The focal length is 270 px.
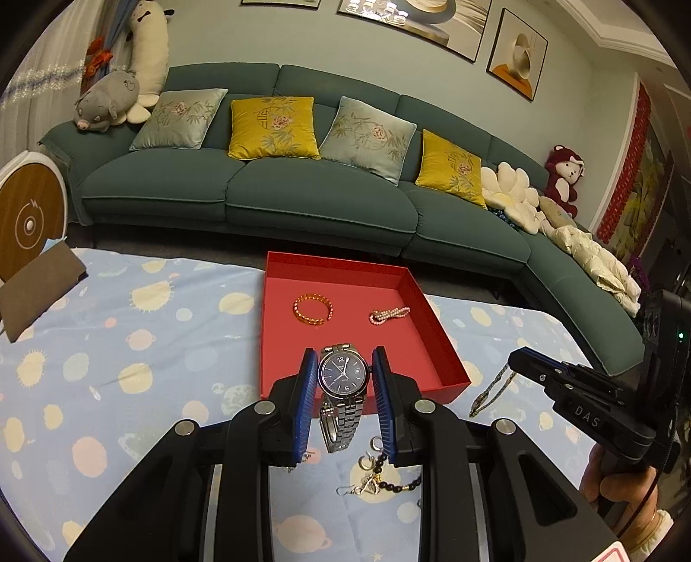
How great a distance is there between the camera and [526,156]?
1501 millimetres

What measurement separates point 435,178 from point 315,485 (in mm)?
1352

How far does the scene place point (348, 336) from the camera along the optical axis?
367 mm

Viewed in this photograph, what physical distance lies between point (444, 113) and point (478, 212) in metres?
0.72

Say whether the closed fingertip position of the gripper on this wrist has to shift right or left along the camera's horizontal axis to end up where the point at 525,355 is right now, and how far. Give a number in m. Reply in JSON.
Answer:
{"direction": "right", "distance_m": 0.143}

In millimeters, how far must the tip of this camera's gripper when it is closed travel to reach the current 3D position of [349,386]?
19

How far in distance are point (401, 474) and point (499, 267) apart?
116.0cm

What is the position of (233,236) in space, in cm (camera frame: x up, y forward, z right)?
(25.9, 119.4, -54.6)

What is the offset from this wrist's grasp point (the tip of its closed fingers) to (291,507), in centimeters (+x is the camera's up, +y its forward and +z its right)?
(-15.9, 4.7, -4.9)

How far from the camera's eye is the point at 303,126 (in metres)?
1.07

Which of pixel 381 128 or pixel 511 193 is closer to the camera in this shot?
pixel 381 128

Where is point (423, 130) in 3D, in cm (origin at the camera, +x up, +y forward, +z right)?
(92.2, 130.1, 44.1)

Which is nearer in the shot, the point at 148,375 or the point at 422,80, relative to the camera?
the point at 148,375

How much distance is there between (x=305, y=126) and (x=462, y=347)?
3.838 ft

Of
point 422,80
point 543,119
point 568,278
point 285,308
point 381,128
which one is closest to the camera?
point 285,308

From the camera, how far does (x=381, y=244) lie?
1.04 meters

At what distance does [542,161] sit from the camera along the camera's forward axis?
5.220ft

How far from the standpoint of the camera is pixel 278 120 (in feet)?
3.33

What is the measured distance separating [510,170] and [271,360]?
70.54 inches

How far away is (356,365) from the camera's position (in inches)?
4.72

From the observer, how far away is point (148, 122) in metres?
0.84

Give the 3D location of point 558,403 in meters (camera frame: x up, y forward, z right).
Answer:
(-0.072, 0.119, 0.135)

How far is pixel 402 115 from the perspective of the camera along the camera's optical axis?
1.29 meters

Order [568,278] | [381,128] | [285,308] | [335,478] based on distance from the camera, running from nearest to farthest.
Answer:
[335,478] < [285,308] < [568,278] < [381,128]

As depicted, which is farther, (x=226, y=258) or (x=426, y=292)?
(x=426, y=292)

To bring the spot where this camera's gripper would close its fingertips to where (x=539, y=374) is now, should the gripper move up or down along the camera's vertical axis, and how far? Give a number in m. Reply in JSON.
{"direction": "down", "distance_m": 0.029}
